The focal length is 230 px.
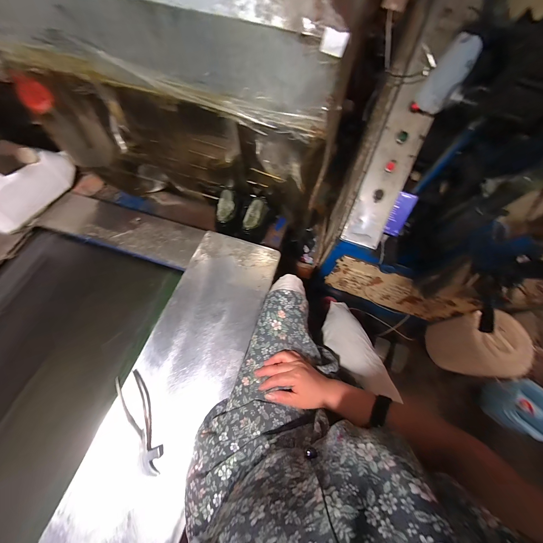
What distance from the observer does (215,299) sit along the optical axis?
1.875 ft

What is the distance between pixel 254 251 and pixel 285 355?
295 mm

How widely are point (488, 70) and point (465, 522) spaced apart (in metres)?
0.866

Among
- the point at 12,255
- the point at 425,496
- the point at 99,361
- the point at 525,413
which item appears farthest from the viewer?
the point at 525,413

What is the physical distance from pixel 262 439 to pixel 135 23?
0.718 metres

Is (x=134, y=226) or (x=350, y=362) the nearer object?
(x=350, y=362)

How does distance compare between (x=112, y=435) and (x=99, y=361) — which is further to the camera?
(x=99, y=361)

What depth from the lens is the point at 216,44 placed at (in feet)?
1.177

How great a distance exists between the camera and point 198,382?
0.501 metres

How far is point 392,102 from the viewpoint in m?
0.720

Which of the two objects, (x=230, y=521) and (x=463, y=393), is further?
(x=463, y=393)

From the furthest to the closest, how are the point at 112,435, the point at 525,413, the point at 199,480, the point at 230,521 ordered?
the point at 525,413 → the point at 112,435 → the point at 199,480 → the point at 230,521

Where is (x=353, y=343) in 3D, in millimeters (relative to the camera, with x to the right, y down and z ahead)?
(214, 189, 601)

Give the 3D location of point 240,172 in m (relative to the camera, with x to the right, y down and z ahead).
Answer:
(-0.090, -0.283, 0.655)

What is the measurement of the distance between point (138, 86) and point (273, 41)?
0.283 metres

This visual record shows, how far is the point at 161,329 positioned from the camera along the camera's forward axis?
530mm

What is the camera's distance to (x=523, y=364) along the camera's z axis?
40.22 inches

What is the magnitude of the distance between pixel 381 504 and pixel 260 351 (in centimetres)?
30.9

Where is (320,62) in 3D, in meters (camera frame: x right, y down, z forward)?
(0.073, -0.310, 0.341)

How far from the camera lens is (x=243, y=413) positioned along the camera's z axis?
16.91 inches

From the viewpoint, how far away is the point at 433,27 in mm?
638

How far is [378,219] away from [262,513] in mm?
813

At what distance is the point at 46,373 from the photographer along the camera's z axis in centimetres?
49.9
